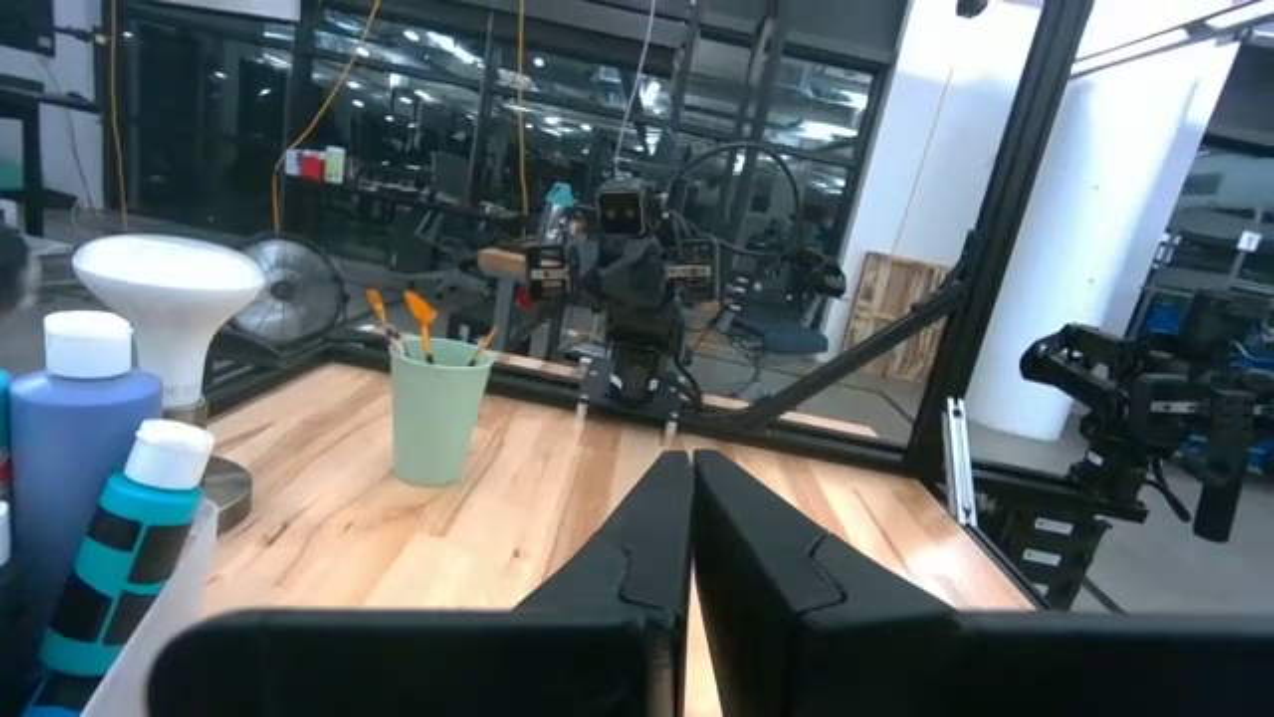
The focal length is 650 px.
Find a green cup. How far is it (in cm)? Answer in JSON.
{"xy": [440, 387], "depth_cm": 49.3}
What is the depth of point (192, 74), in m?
3.79
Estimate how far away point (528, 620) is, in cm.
3.4
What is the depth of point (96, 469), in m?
0.26
